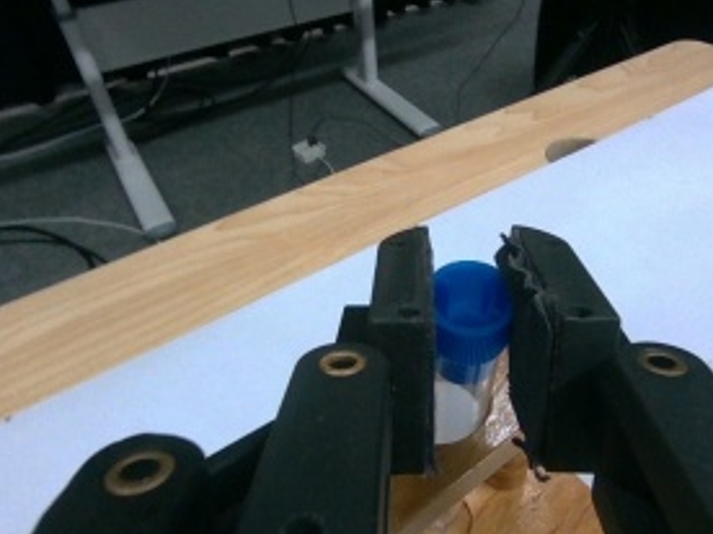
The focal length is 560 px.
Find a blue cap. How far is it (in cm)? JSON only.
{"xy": [471, 290], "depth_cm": 9.6}
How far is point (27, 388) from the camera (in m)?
0.25
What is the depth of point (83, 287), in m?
0.30
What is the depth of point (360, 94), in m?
1.74
